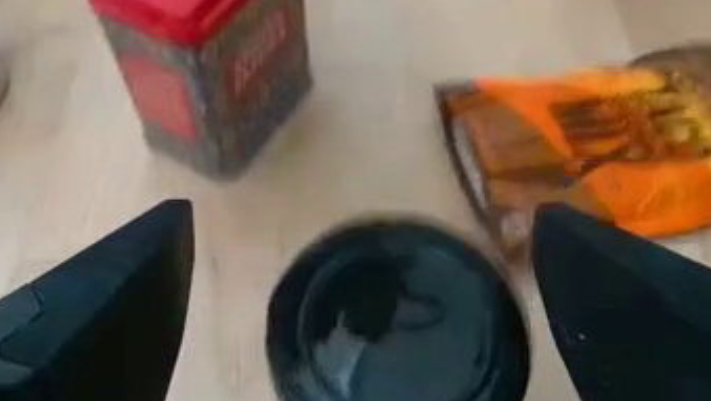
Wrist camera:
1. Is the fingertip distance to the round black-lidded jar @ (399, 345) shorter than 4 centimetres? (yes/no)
yes
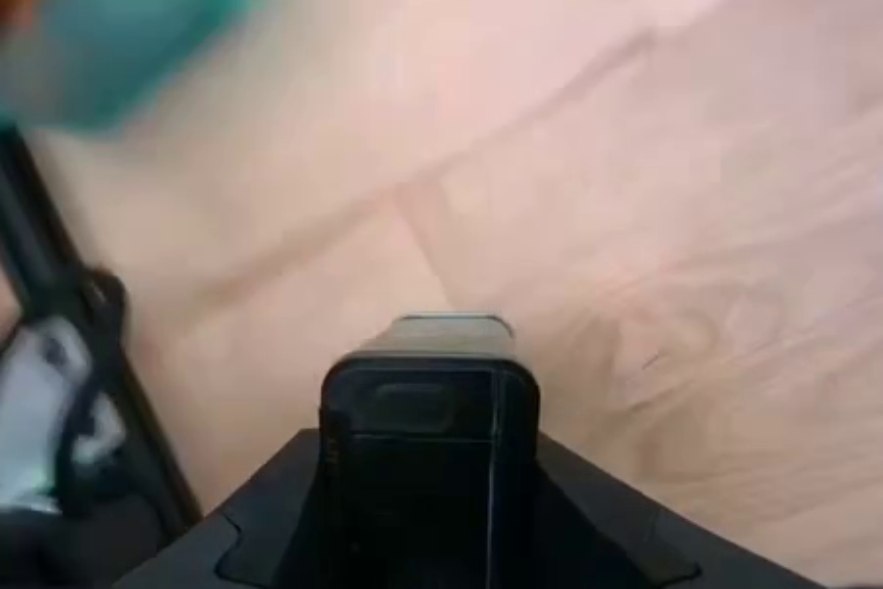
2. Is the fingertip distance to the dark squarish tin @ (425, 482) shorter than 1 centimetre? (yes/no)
no
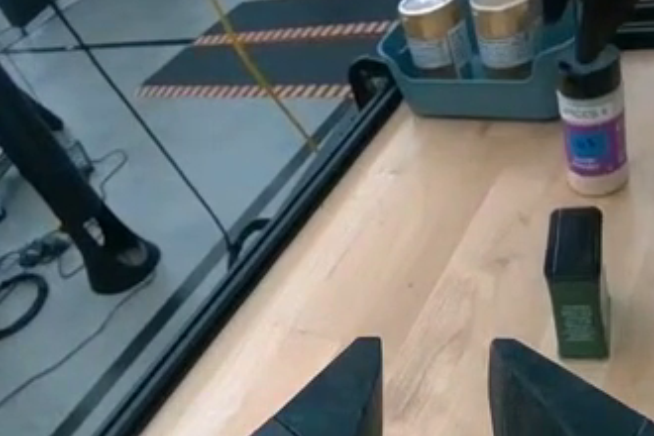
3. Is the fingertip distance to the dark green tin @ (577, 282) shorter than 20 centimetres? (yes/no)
no
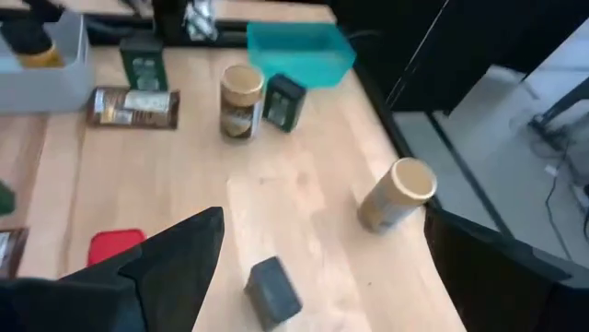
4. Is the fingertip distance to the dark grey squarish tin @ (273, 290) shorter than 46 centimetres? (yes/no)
yes
